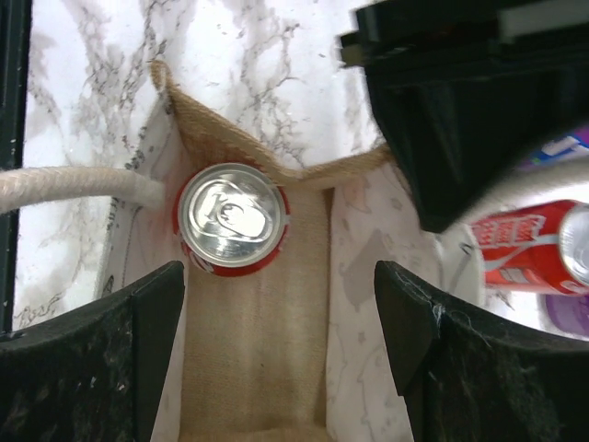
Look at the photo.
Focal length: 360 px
I'd like to know how much farther the point at (355, 109) is than the point at (410, 220) from where the camera is. (Unit: centimeters) A rough figure will do. Return JSON.
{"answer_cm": 14}
Give a pixel on a red beverage can, and its distance along the optical axis in centimeters. Return JSON.
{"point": [233, 219], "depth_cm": 19}
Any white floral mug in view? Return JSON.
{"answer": false}
